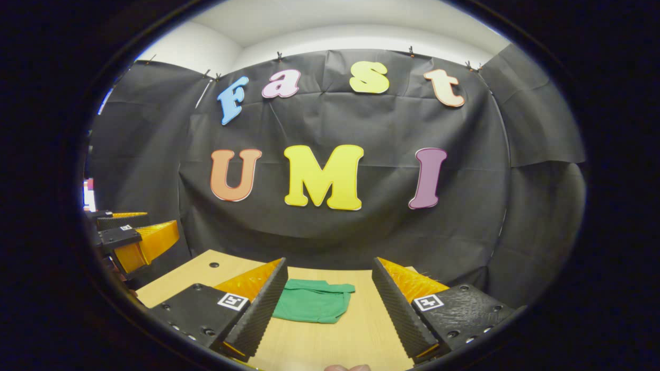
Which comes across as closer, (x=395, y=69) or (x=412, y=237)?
(x=412, y=237)

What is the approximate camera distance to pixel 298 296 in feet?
1.58

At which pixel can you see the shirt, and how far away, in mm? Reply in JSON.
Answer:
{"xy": [313, 307], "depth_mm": 424}

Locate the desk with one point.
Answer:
(330, 343)

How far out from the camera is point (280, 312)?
0.37 metres

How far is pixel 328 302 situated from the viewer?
1.507 ft

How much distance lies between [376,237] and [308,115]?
0.74m

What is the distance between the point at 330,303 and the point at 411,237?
501 mm

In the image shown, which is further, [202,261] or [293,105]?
[293,105]

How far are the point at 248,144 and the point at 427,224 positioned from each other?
39.48 inches

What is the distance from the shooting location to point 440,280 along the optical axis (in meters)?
0.59

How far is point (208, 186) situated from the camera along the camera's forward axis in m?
0.77

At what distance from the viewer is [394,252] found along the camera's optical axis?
0.72 metres

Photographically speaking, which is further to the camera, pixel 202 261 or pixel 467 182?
pixel 467 182

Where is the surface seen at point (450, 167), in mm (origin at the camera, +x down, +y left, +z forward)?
(-103, -581, 662)

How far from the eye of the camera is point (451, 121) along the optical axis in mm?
670

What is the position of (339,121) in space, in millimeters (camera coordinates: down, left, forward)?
(-349, -43, 757)

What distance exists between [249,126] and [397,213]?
91.0 centimetres

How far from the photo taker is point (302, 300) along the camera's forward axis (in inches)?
18.05
